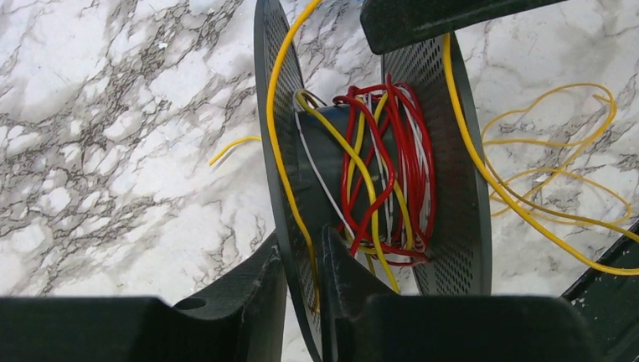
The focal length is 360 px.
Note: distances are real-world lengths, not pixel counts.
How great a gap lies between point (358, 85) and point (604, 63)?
8.12 inches

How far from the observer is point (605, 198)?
0.943 ft

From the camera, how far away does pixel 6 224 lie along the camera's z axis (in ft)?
1.096

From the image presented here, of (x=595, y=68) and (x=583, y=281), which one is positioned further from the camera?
(x=595, y=68)

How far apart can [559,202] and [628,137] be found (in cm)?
7.8

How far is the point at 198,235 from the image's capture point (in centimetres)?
31.5

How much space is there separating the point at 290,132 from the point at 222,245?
0.185m

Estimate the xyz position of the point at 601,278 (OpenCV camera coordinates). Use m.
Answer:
(0.224, 0.077, 0.280)

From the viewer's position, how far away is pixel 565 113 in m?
0.299

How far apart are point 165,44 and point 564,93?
1.169 ft

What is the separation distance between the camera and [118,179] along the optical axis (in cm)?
32.9

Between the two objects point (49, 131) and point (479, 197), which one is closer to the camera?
point (479, 197)

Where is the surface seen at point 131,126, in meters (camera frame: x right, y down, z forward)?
(-0.173, -0.050, 0.335)

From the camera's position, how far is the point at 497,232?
292mm

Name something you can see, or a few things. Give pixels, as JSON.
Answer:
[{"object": "spool", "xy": [291, 139]}]

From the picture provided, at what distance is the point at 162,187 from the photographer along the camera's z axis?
324 mm

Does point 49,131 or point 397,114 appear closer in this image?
point 397,114

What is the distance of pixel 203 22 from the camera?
341mm
